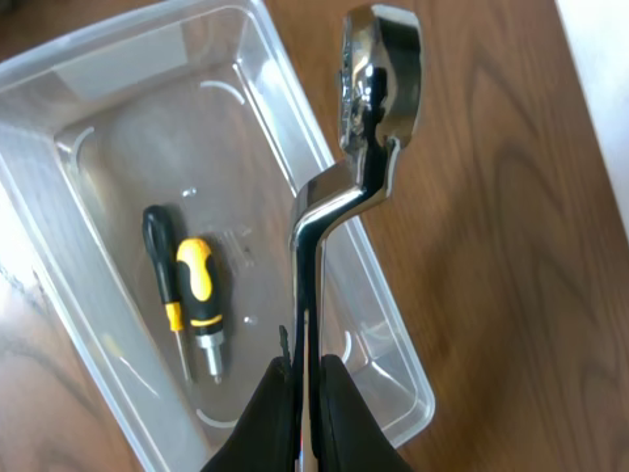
### Find the distance between pixel x=625, y=167 and the camera. A rough figure will do. Answer in a sentence.
Pixel x=625, y=167 sits 39 centimeters from the camera.

### Checking: how far is pixel x=270, y=49 from pixel x=472, y=401? A rough figure will do. Answer in a sentence.
A string stretched from pixel x=270, y=49 to pixel x=472, y=401 would measure 37 centimeters.

### Which of pixel x=596, y=405 or pixel x=422, y=405 is the shorter distance from the camera? Answer in a sentence.
In the comparison between pixel x=596, y=405 and pixel x=422, y=405, the closer to the camera is pixel x=422, y=405.

### I'm trying to tell which is farther from the camera, pixel x=270, y=49 or pixel x=277, y=110. Answer in a sentence.
Of the pair pixel x=270, y=49 and pixel x=277, y=110, the one farther out is pixel x=277, y=110.

### Pixel x=603, y=369 is how far from the camera? A rough figure will do. Answer in a sentence.
From the look of it, pixel x=603, y=369 is 45 centimeters from the camera.

